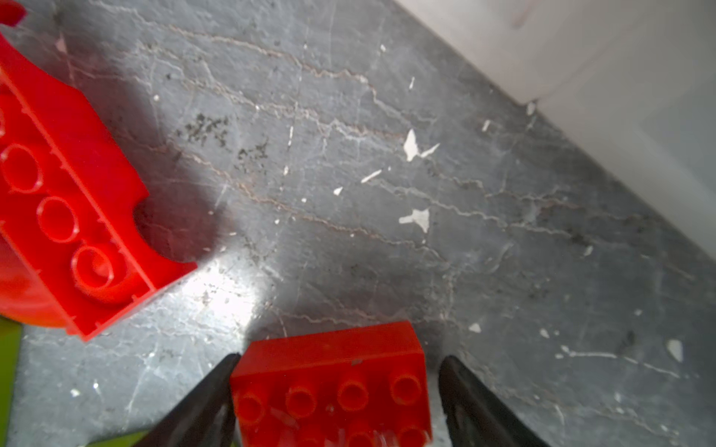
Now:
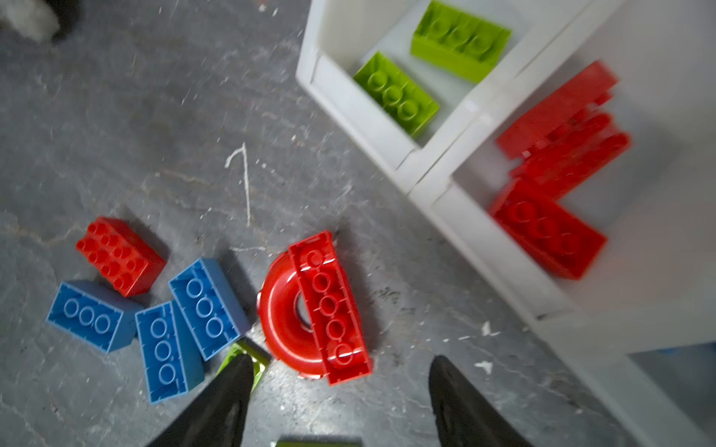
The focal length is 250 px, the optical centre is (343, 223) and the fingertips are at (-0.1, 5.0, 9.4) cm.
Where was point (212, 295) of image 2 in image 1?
out of view
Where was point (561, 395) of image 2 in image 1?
[558, 231]
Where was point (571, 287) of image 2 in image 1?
out of view
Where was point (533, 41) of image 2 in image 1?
out of view
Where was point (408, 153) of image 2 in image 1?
out of view
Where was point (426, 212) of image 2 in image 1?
out of view
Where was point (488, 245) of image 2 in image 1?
out of view
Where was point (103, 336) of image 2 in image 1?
out of view
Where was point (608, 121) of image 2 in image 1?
out of view
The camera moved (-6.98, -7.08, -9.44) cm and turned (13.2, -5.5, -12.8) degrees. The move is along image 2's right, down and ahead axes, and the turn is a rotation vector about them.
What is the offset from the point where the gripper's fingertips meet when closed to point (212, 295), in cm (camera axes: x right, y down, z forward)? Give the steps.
In image 1: out of view, so can't triangulate
Depth by eye ≈ 19.4 cm
Right of the camera ≈ -10.1 cm
Down from the camera ≈ 5.2 cm
From the fingertips = (right, down, depth) - fingertips = (-10.1, 5.2, 19.4) - (-0.1, 5.0, 9.4) = (-10.0, 0.2, 10.0) cm
Between the fingers? no
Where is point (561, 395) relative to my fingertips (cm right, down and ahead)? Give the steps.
In image 1: (558, 231)
Lens distortion: small
Without the rotation = (558, 231) rotated by (-13.2, 5.5, 12.8) degrees = (604, 353)
Disparity in x = 604 - 561 = 43 px
Pixels from centre = 604 - 343 = 261 px
Depth = (focal length * move right - pixels from centre * move ahead) / disparity = (250 * (-6.98) - 261 * (-9.44)) / 43 = (-1745 - (-2463.84)) / 43 = 718.84 / 43 = 16.7 cm
Right of the camera ≈ 14.7 cm
Down from the camera ≈ 10.8 cm
From the fingertips = (right, down, depth) - fingertips = (14.7, 10.8, 16.7) - (-0.1, 5.0, 9.4) = (14.8, 5.8, 7.3) cm
Between the fingers? no
